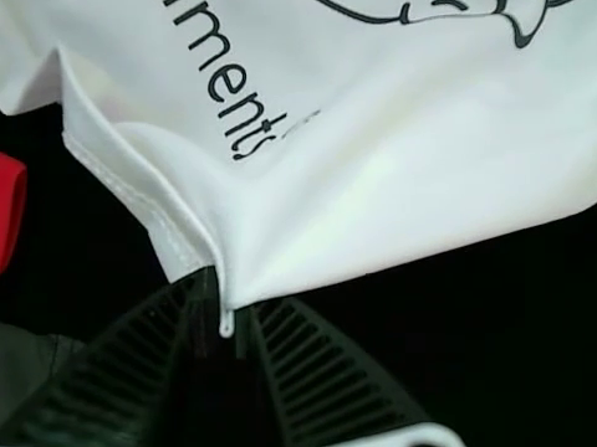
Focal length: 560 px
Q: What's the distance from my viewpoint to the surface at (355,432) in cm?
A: 8.2 cm.
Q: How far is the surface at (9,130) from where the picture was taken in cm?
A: 23.4 cm.
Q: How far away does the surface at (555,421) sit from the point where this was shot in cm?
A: 21.9 cm.
